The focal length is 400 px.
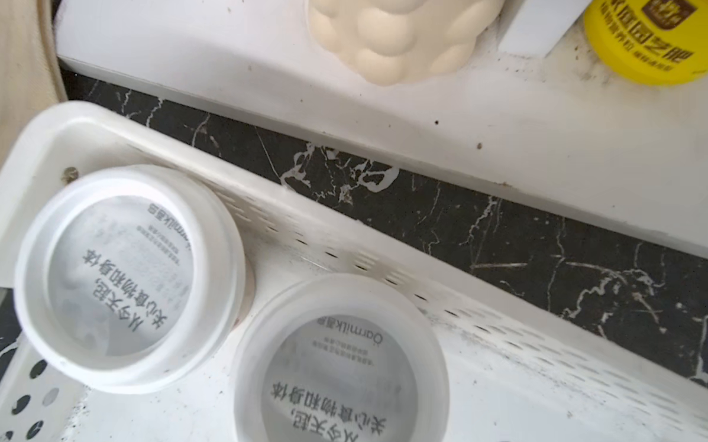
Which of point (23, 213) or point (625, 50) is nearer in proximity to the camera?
point (23, 213)

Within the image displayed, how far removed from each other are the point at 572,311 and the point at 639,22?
0.405ft

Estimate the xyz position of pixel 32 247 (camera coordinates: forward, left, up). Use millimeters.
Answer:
(123, 103, -8)

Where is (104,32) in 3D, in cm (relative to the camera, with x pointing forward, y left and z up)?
(21.0, 13.2, 9.2)

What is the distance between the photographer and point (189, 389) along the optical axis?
0.624ft

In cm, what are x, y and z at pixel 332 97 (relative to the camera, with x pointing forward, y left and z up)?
(20.4, 1.1, 5.8)

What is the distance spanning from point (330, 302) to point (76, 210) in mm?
91

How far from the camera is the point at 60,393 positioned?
0.176m

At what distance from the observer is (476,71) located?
0.679 ft

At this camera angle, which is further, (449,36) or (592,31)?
(592,31)

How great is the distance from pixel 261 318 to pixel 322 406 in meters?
0.031

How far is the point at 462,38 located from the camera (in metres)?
0.173

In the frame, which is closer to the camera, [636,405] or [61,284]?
[61,284]

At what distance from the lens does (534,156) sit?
20.1 cm

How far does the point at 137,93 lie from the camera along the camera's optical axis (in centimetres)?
22.3

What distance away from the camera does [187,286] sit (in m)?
0.122

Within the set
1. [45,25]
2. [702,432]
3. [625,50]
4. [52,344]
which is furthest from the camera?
[45,25]

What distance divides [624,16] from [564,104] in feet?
0.131

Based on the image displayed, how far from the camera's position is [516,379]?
0.637ft

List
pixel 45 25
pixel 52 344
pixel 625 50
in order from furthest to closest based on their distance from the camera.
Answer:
1. pixel 45 25
2. pixel 625 50
3. pixel 52 344

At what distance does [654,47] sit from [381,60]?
0.380 feet

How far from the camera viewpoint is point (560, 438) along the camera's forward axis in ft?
0.624

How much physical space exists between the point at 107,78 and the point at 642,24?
25.8cm
